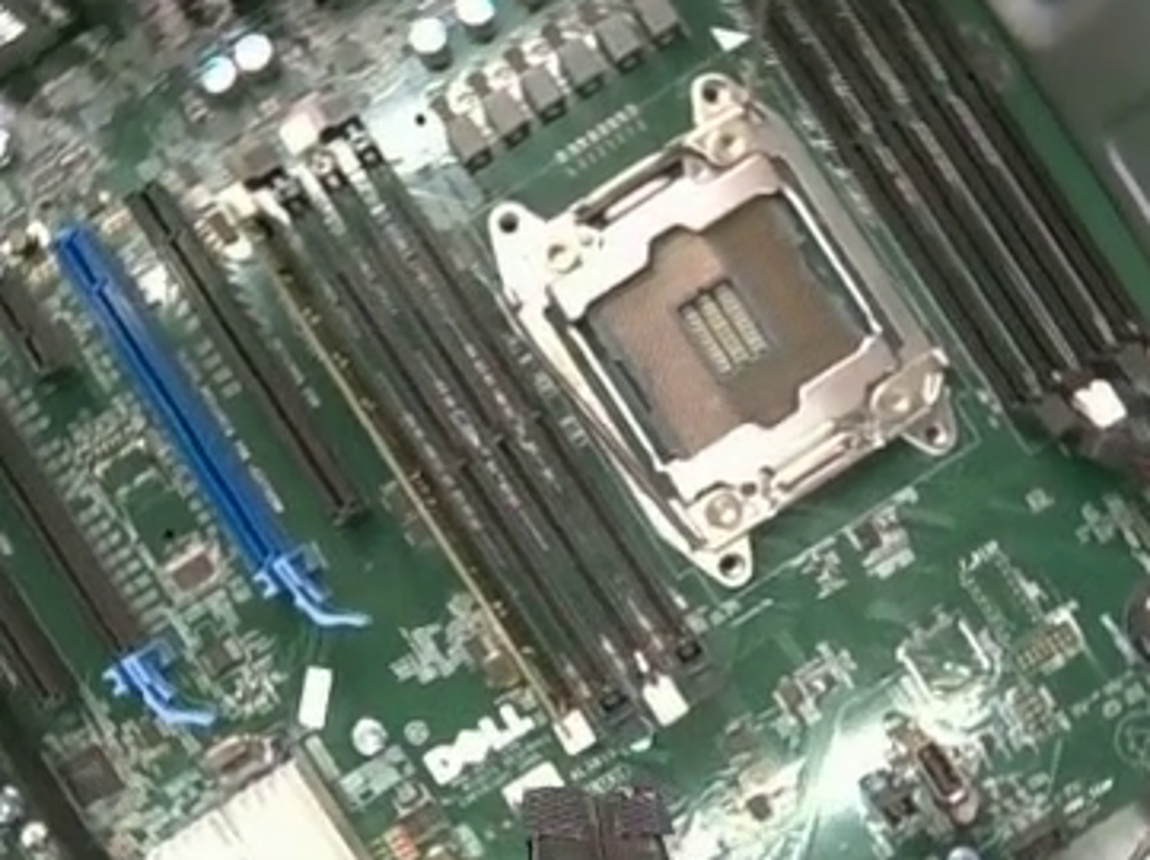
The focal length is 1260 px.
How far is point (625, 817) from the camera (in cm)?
14.5
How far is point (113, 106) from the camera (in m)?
0.299
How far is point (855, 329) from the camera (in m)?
0.289
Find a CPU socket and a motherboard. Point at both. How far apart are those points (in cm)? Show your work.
CPU socket: at (705, 297), depth ≈ 29.1 cm
Motherboard: at (501, 345), depth ≈ 28.9 cm
Offset across the image ≈ 4.8 cm
Depth offset = 29.1 − 28.9 = 0.2 cm
Total distance = √(offset across the image² + depth offset²) = √(4.8² + 0.2²) = 4.8 cm
